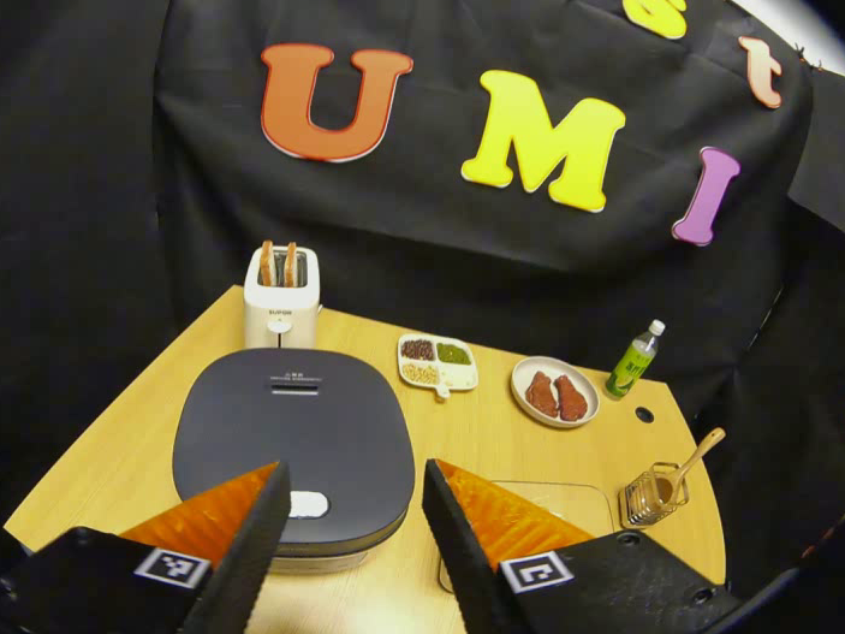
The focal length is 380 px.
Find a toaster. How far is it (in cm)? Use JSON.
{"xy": [283, 306], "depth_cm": 53.4}
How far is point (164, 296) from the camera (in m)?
0.871
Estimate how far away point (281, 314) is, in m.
0.535
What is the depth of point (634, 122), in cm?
59.4
